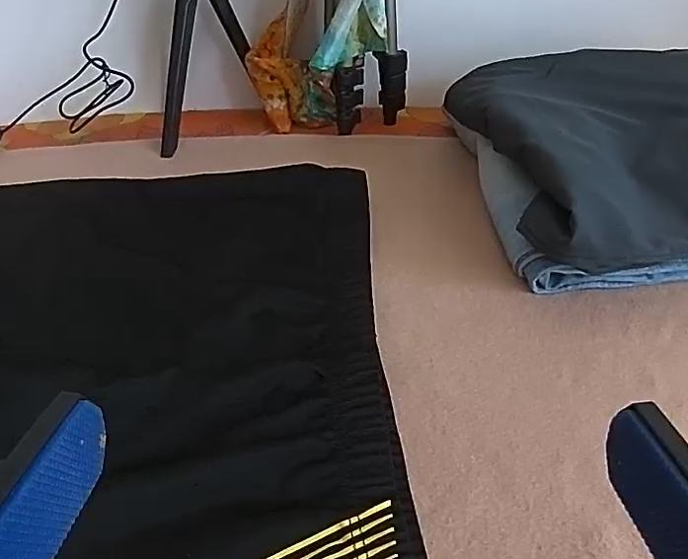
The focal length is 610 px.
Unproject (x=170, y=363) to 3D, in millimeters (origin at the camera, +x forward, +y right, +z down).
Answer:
(305, -90, 44)

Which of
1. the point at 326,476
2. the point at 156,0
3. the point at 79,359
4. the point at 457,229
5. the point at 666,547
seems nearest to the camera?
the point at 666,547

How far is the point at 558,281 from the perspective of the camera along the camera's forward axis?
363 millimetres

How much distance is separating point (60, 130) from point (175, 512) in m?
0.503

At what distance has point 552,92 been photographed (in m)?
0.434

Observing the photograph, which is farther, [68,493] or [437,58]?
[437,58]

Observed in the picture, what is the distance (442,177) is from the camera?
0.483 m

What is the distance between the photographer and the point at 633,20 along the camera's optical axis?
541 millimetres

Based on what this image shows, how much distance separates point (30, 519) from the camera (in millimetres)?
78

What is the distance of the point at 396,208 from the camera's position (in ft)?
1.464

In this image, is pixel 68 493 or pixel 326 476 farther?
pixel 326 476

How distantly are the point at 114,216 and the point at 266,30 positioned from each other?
0.254 m

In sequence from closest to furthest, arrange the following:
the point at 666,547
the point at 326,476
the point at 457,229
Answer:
1. the point at 666,547
2. the point at 326,476
3. the point at 457,229

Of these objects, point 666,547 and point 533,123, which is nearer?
point 666,547

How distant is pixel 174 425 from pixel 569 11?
52.9 cm

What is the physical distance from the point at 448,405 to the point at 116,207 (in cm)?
28.7

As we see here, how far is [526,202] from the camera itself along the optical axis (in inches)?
15.18

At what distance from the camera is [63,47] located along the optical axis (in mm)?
573

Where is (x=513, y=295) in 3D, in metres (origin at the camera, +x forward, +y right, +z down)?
(0.365, 0.104, 0.011)

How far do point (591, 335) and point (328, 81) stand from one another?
1.009 ft

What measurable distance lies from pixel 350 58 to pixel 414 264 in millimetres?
211

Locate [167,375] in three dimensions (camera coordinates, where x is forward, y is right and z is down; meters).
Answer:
(0.297, -0.089, 0.049)

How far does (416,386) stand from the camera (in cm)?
30.8
